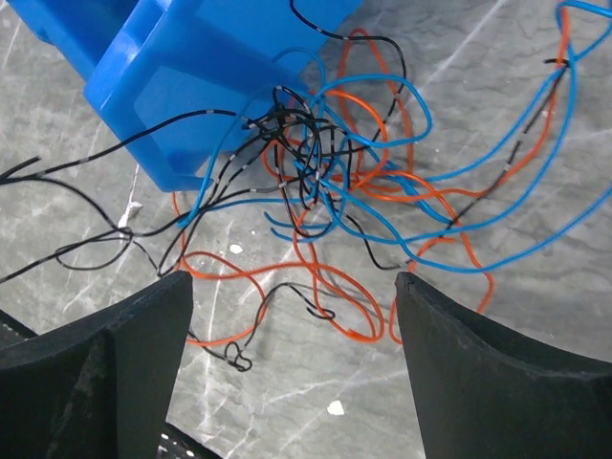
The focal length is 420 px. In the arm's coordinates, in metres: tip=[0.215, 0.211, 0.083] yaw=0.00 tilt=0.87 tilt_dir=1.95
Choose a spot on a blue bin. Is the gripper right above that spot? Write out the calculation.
Blue bin: pixel (169, 57)
Spot straight below the gripper: (354, 252)
Offset right in the picture ≈ -0.028 m
Offset up in the picture ≈ 0.073 m
Picture right, in the arm's axes = (cos(yaw), sin(yaw)) = (cos(0.00), sin(0.00)) = (1.000, 0.000)
Picture up, in the arm's axes = (-sin(yaw), cos(yaw)) = (0.000, 1.000)
Move = offset right × picture right + offset up × picture up = -0.028 × (1.000, 0.000) + 0.073 × (0.000, 1.000) = (-0.028, 0.073) m
New position = tip + move = (0.215, 0.211) + (-0.028, 0.073) = (0.187, 0.284) m
Distance to move = √((-0.028)² + 0.073²) = 0.078 m
Lined up (within 0.02 m)? 0.078 ≥ 0.02, so no
